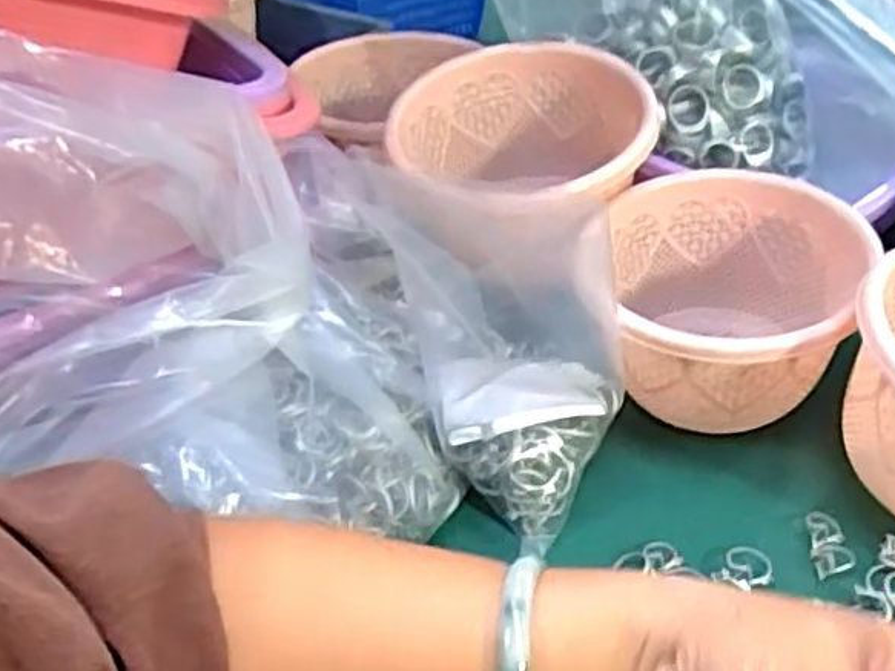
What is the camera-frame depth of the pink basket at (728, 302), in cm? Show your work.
Opposite edges: (612, 256), (881, 256)
True span across the view ≈ 14.3 cm
Span in the image = 881 − 612 = 269 px
Focal length ≈ 910 px
Distance = focal length × true span ÷ span in the image = 910 × 14.3 ÷ 269 = 48.4 cm
